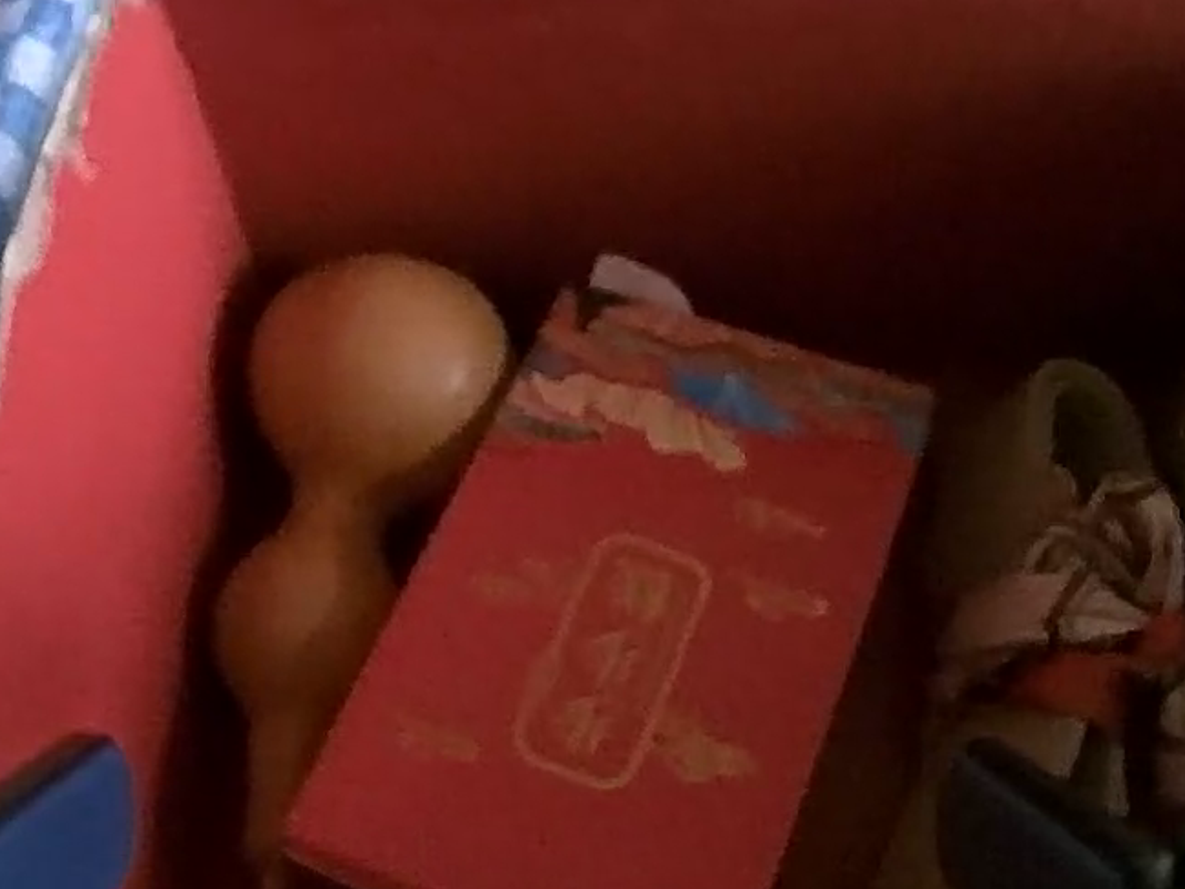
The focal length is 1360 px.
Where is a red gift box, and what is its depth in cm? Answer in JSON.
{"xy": [618, 656], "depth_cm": 23.2}
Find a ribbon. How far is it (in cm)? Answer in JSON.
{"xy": [1074, 564], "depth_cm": 23.4}
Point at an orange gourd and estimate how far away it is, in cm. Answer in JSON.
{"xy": [353, 473], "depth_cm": 26.2}
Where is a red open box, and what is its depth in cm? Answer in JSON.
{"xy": [70, 382], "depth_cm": 19.8}
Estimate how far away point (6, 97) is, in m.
0.407
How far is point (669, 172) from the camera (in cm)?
25.9
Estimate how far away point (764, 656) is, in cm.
23.1
